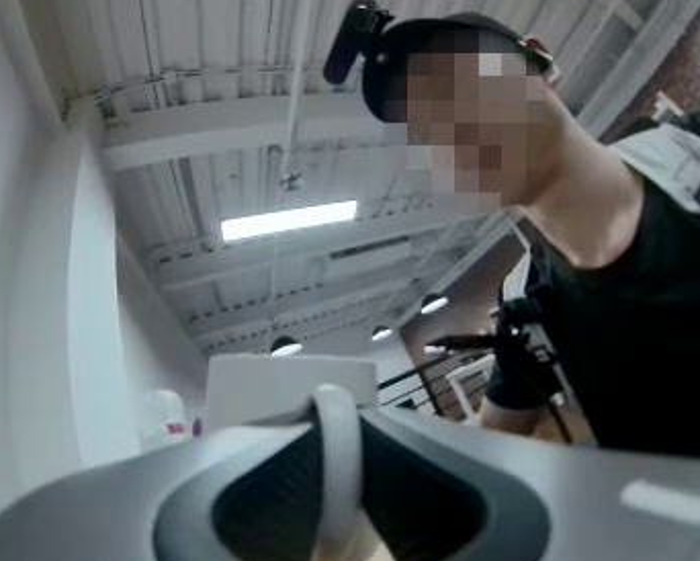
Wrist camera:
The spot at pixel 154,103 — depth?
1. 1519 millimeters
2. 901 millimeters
1. 1519 millimeters

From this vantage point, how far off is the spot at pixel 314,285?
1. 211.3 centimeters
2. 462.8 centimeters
2. 462.8 centimeters

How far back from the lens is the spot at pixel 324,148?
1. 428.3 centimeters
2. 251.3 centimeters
2. 251.3 centimeters

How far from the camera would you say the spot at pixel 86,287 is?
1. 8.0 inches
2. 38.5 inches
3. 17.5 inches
2. 38.5 inches

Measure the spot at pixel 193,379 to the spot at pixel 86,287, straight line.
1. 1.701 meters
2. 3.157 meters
2. 3.157 meters

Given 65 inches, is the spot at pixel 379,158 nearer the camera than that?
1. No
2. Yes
1. No

